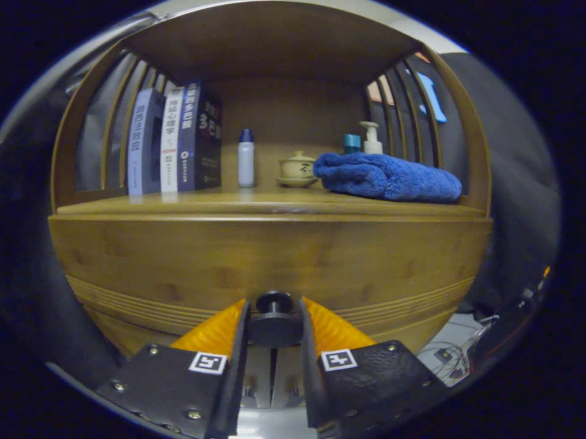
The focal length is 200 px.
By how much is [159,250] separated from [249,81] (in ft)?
1.78

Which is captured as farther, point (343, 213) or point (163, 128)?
point (163, 128)

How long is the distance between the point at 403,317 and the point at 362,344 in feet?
0.39

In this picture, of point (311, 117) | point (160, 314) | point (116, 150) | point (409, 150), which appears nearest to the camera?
point (160, 314)

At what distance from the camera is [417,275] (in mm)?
150

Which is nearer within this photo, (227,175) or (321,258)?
(321,258)

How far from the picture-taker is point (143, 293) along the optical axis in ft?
0.40

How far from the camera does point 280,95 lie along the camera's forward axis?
43.0 centimetres

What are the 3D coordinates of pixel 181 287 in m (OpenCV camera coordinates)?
(-0.084, 0.059, 0.127)

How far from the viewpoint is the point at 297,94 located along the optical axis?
1.426 feet

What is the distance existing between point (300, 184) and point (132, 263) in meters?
0.31

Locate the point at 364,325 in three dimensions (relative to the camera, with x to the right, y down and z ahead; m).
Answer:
(0.068, 0.109, 0.150)

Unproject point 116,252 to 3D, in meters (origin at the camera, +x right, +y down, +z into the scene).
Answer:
(-0.145, 0.029, 0.114)

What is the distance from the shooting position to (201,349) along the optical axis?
0.225 ft

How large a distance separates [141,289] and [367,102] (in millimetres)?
653

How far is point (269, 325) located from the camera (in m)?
0.10

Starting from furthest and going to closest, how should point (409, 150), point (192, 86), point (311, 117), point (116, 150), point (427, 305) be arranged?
point (311, 117)
point (409, 150)
point (192, 86)
point (116, 150)
point (427, 305)

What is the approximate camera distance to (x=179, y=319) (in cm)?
12.8

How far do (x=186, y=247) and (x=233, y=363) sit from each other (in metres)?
0.09

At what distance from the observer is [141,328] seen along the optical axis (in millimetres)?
123

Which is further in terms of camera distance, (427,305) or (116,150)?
(116,150)

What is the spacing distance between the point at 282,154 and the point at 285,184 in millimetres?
133

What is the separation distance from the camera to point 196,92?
26.3 cm
